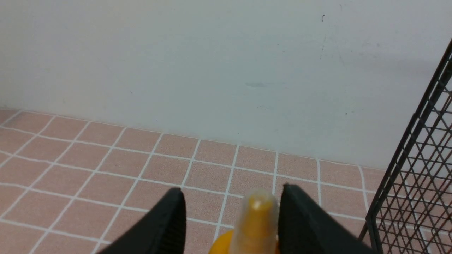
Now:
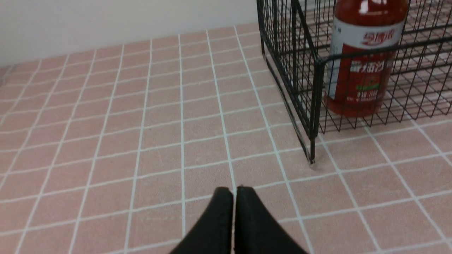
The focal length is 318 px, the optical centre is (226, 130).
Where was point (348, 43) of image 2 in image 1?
out of view
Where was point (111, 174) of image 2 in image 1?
out of view
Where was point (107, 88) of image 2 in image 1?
[107, 210]
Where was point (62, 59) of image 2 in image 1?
[79, 128]
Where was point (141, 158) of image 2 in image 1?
out of view
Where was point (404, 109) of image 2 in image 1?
out of view
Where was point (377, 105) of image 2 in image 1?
out of view
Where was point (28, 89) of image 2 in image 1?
[10, 165]
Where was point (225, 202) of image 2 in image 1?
on the gripper
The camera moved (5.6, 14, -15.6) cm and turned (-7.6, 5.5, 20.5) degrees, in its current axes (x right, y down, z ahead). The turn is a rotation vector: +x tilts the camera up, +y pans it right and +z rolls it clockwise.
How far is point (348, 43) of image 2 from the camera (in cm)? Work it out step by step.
Match in image 1: out of view, so can't triangulate
Depth ≈ 29.0 cm
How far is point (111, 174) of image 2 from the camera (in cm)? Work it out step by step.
Match in image 1: out of view, so can't triangulate
Depth ≈ 33.1 cm
